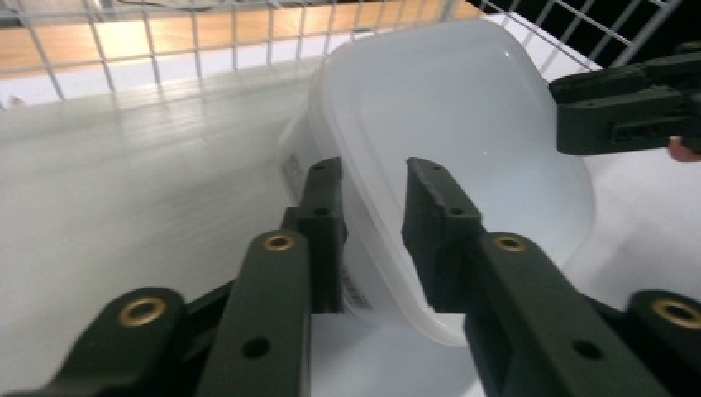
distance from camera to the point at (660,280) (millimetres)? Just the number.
230
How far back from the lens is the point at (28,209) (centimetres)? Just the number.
15
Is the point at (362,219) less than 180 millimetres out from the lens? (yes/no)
Yes.
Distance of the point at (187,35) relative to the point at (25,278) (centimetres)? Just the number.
21
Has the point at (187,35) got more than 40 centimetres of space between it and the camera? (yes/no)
No.
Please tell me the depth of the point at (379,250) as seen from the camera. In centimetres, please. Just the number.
12
